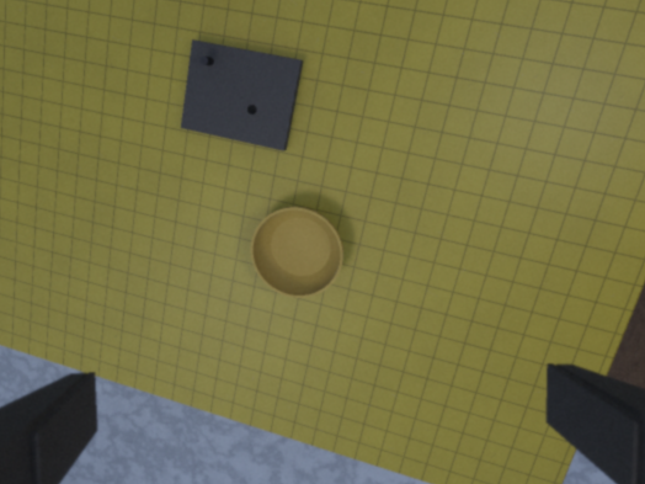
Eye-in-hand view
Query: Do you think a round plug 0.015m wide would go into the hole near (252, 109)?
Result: No
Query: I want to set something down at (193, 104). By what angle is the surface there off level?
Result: 0°
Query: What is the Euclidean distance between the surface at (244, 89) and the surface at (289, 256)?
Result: 0.159m
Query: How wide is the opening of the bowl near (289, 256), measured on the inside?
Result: 0.080m
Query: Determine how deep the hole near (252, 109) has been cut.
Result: 0.010m
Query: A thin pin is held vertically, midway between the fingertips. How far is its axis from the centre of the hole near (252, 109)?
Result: 0.129m
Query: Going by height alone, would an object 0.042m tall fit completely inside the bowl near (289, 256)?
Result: No
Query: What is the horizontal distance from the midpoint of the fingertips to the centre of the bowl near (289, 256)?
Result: 0.104m
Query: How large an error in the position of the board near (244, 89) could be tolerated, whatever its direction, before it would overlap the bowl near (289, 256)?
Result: 0.050m
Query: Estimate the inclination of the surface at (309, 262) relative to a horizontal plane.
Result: 0°
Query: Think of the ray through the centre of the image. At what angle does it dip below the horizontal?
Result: 72°
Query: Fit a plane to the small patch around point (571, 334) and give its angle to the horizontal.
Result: 0°
